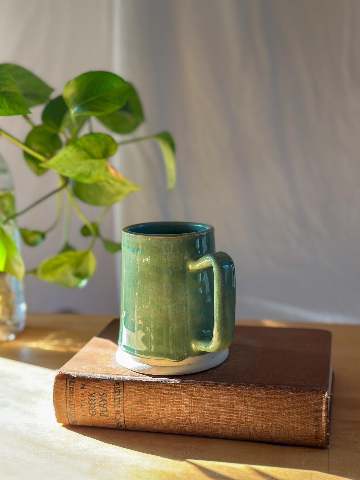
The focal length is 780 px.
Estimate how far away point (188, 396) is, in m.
0.606
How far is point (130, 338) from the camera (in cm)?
63.1
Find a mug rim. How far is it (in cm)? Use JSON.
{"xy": [163, 236], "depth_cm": 61.0}
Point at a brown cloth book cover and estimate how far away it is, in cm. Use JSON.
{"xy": [211, 397], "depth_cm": 60.3}
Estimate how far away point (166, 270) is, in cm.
61.2
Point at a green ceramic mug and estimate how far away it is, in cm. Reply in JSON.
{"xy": [175, 299], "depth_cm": 61.2}
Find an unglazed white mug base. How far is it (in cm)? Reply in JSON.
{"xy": [170, 364], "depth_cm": 61.6}
